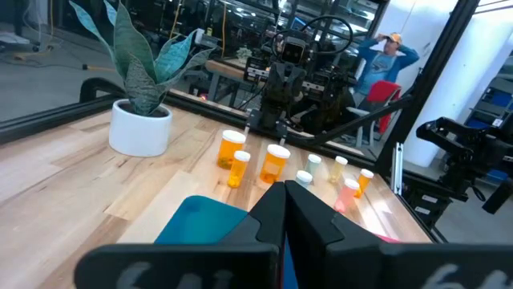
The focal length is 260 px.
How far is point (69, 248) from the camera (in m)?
0.255
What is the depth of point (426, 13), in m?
4.330
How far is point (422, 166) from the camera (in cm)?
417.1
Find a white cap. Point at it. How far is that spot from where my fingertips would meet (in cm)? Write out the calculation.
Where the fingertips would meet: at (283, 192), depth ≈ 11.0 cm
White cap: at (276, 149), depth ≈ 50.3 cm
Ahead = object depth - fingertip depth = 50.3 - 11.0 = 39.3 cm
Right of the fingertips ≈ 2.5 cm
Down from the fingertips ≈ -1.4 cm
Total distance = √(ahead² + right² + down²) = √(39.3² + 2.5² + (-1.4)²) = 39.4 cm
